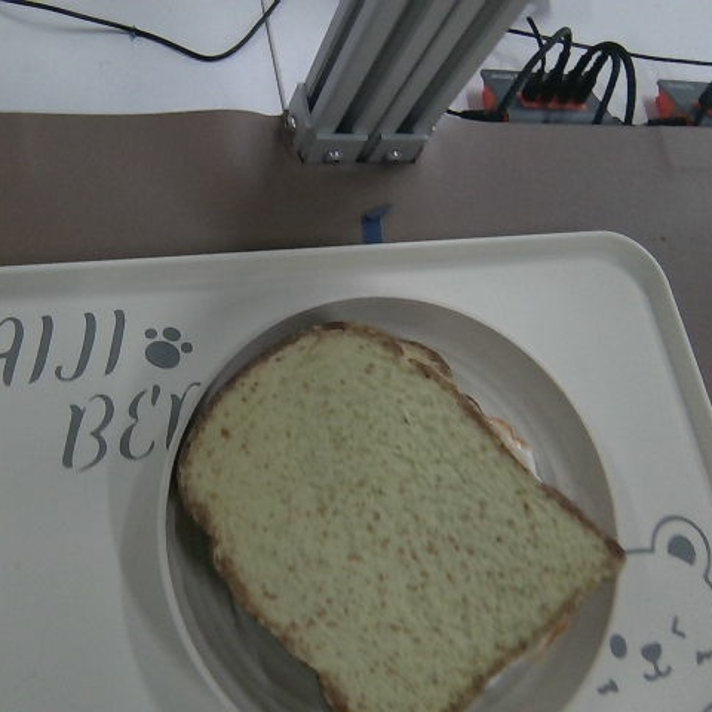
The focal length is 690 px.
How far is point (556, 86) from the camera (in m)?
0.492
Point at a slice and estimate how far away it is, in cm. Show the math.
Pixel: (378, 530)
Opposite edges: (237, 374), (508, 661)
Size in pixels = √((508 − 237)² + (661 − 374)²) = 395 px
Physical size ≈ 14.1 cm
Depth = focal length × physical size / size in pixels = 690 × 14.1 / 395 = 24.6 cm
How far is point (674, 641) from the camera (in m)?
0.322
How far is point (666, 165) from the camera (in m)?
0.418
